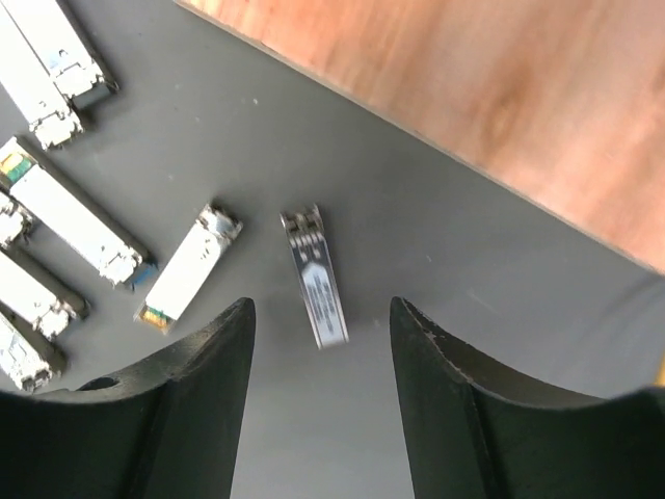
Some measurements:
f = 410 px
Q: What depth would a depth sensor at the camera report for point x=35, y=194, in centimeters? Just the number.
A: 13.2
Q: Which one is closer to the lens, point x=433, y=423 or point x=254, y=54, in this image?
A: point x=433, y=423
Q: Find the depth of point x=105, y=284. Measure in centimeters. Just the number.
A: 15.0
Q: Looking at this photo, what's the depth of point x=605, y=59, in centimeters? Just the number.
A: 14.1
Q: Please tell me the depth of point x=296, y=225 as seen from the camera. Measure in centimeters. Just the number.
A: 15.2
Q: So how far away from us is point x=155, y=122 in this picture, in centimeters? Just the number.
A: 13.5
